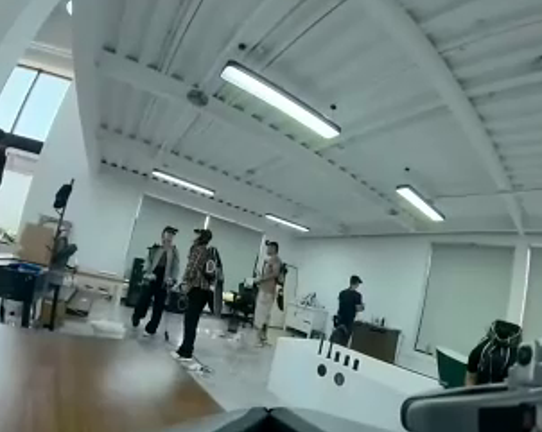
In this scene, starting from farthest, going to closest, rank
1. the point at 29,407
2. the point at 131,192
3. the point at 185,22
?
the point at 131,192, the point at 185,22, the point at 29,407

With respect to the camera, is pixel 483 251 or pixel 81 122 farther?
pixel 483 251

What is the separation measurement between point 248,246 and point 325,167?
213.1cm

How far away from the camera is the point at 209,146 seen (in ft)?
13.138

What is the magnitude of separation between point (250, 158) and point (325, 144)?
4.181 ft

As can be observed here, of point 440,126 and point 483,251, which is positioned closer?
point 440,126

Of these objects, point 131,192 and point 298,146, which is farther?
point 131,192

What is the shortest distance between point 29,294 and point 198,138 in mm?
3189

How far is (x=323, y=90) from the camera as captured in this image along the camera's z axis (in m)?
2.464

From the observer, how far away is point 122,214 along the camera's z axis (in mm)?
5251

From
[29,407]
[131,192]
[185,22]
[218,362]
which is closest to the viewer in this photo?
[29,407]

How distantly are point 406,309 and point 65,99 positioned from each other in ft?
26.344

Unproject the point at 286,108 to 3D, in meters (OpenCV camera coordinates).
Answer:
(0.132, -0.919, 2.295)

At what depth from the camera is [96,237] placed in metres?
4.976

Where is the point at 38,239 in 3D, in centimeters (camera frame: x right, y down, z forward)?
(-447.1, 27.9, 424.2)

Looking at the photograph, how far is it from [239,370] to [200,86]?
3.083 metres

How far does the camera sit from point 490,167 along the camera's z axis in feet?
7.874

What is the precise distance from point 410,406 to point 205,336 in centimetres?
429.0

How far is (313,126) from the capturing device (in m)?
2.471

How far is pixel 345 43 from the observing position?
1924mm

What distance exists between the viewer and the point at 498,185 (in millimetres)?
2646

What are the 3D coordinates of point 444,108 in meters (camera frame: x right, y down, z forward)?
(1.558, -1.023, 2.245)

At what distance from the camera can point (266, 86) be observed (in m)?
2.089
